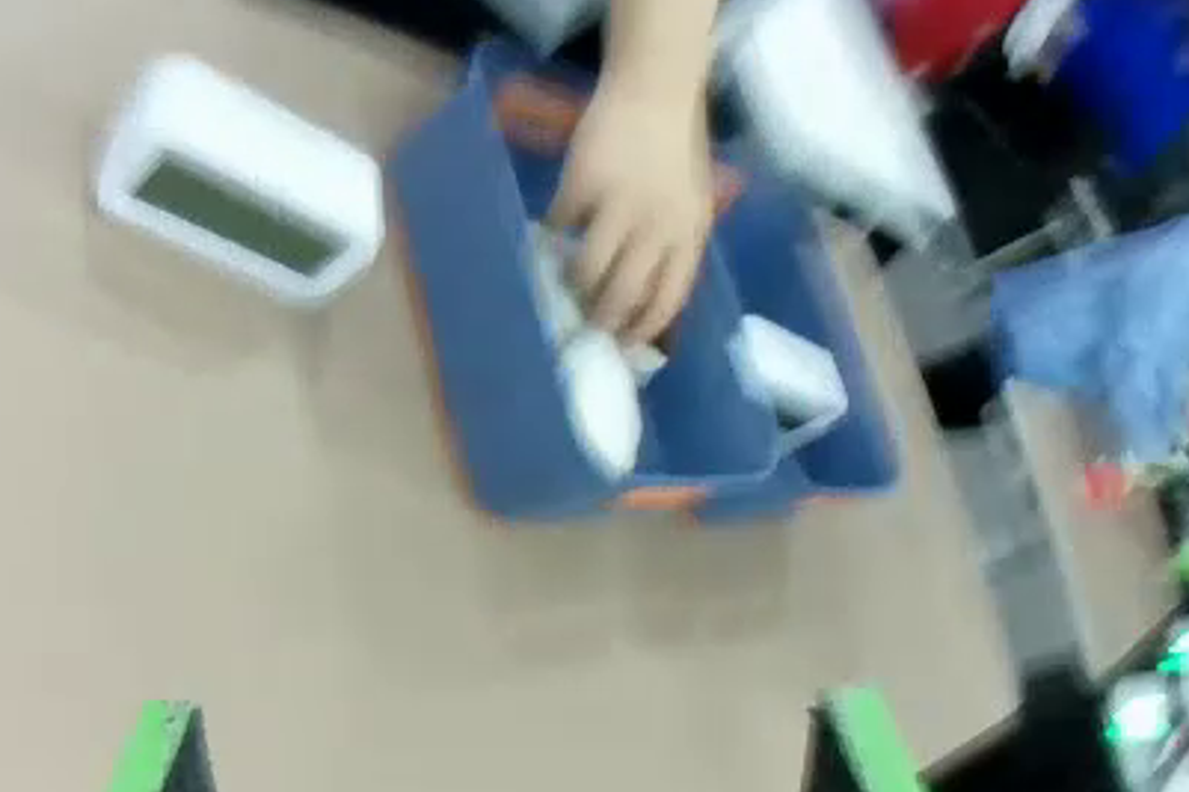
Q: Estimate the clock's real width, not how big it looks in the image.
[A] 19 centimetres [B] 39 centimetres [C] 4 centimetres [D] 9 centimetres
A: D
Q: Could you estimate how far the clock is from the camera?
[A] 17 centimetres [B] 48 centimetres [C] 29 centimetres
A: B
